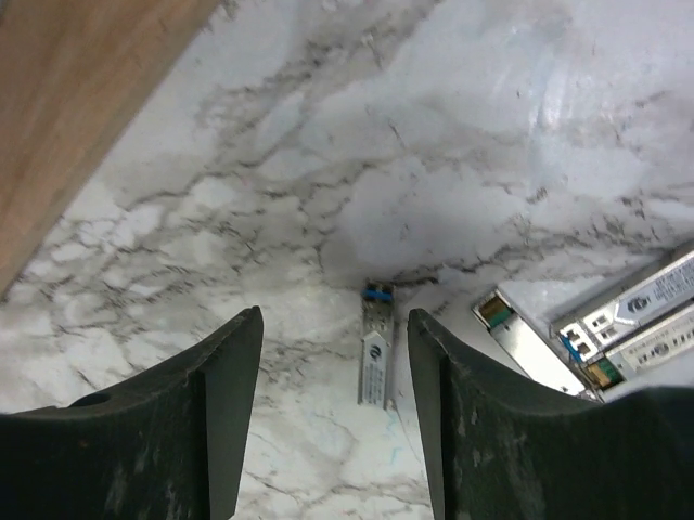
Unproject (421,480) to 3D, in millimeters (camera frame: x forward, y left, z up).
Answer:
(197, -33, -102)

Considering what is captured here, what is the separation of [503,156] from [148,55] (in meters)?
0.14

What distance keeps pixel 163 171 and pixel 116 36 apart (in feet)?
0.18

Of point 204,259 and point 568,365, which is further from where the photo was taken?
point 204,259

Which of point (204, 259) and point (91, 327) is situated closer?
point (204, 259)

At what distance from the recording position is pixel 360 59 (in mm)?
156

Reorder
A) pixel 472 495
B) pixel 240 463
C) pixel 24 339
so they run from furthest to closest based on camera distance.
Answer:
pixel 24 339, pixel 240 463, pixel 472 495

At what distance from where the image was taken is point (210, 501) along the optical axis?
96mm

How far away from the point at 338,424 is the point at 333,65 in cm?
15.7

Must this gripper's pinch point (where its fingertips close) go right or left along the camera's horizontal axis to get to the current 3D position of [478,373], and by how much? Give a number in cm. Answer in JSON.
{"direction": "right", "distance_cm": 3.2}

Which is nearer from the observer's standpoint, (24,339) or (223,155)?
(223,155)

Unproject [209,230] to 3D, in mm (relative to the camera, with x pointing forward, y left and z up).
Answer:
(194, 64, 15)

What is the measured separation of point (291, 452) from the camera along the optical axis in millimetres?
214

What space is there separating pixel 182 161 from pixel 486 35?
0.436 ft

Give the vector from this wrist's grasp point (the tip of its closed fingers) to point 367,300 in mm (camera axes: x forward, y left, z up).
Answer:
(30, -13, 4)

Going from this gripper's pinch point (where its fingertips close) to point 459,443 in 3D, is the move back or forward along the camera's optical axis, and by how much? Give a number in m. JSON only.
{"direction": "back", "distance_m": 0.069}

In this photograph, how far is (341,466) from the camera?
208mm

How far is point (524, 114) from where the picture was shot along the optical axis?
0.15 m

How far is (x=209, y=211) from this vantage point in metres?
0.19

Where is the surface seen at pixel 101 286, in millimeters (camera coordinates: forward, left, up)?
(221, 130, -12)

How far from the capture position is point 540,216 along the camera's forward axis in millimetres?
153

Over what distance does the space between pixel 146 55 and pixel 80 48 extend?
1.27 inches

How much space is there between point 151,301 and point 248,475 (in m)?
0.11

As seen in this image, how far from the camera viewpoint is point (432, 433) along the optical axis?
0.354ft

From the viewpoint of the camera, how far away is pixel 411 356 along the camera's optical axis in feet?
0.47

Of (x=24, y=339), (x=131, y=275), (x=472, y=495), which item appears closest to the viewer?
(x=472, y=495)

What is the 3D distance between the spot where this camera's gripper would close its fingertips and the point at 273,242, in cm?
5.4
